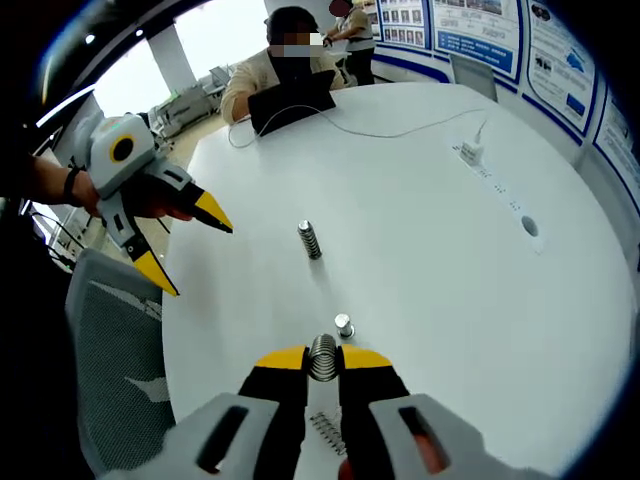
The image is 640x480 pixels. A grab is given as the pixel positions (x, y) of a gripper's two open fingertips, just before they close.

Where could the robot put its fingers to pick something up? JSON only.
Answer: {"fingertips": [[345, 310], [345, 346]]}

